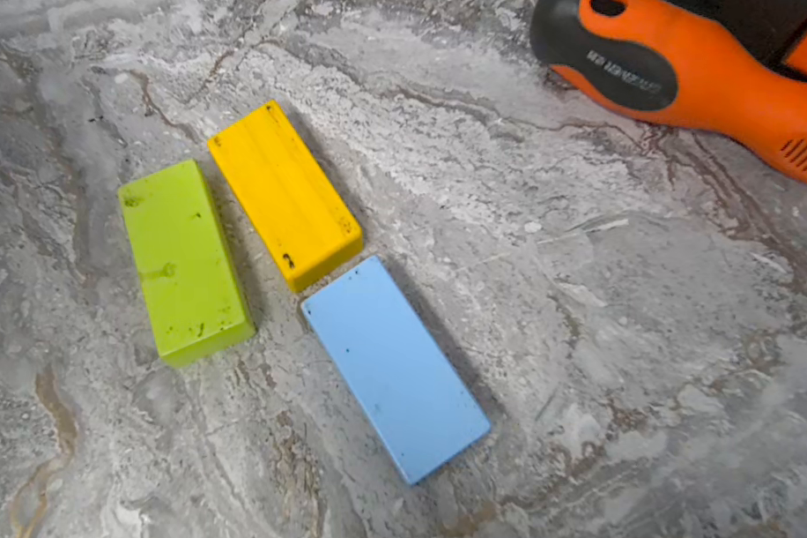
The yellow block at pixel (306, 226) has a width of 3 centimeters.
